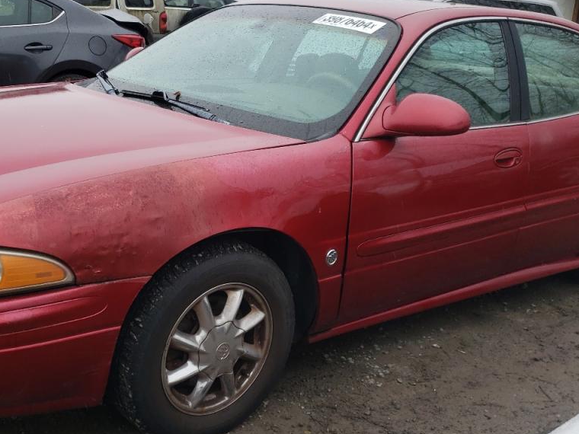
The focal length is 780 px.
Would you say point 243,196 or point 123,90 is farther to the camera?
point 123,90

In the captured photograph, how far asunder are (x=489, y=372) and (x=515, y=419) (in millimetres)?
371

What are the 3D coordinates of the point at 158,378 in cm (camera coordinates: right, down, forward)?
(-41, 51, 242)

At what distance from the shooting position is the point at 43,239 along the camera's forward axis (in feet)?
6.94

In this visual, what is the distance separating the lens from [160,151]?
2.51 metres

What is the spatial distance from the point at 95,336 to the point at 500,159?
1.96 meters

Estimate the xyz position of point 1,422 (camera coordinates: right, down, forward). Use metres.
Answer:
(-1.01, 0.72, 2.66)

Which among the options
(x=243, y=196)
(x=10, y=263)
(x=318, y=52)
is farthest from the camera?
(x=318, y=52)

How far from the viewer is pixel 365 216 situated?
9.54ft

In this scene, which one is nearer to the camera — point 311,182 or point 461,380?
point 311,182

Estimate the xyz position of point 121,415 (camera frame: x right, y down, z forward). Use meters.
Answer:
(-0.58, 0.68, 2.64)

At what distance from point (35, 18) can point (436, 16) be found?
434cm

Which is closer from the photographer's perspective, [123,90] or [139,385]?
[139,385]

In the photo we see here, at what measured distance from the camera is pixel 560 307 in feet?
13.9

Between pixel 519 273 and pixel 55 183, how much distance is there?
2432mm

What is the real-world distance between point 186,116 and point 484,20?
4.91 ft

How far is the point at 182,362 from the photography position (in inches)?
101

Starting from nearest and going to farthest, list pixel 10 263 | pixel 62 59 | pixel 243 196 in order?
pixel 10 263 < pixel 243 196 < pixel 62 59

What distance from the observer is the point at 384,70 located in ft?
9.97

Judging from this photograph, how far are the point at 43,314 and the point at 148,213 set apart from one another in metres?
0.43

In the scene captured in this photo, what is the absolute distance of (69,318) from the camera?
2.18 m

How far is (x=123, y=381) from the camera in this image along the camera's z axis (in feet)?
7.88

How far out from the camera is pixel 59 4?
21.9ft
